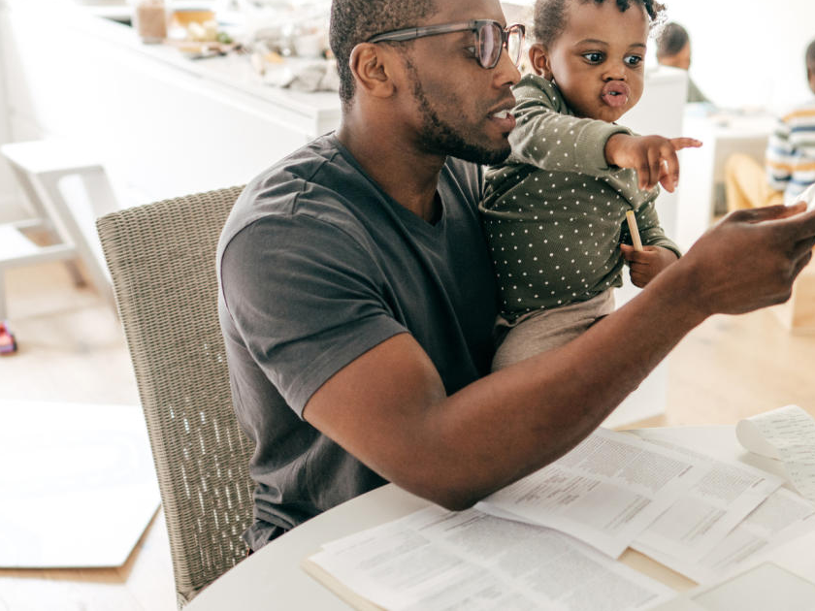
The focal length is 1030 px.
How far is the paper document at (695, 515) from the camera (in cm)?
106.0
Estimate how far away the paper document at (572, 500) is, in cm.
109.7
